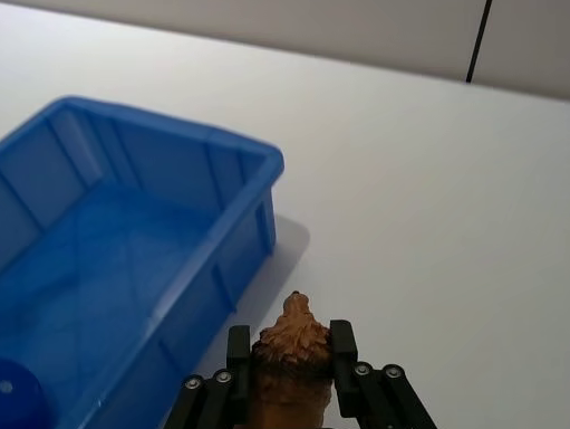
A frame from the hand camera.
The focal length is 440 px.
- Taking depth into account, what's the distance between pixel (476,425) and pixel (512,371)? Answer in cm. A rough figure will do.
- 4 cm.
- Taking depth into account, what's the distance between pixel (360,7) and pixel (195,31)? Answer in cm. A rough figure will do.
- 20 cm.
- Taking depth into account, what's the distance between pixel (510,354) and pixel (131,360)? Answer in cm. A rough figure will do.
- 19 cm.
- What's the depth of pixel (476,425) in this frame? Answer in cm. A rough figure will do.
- 21 cm.
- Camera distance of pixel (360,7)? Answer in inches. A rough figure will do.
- 16 in.
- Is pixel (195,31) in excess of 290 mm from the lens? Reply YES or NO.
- YES.
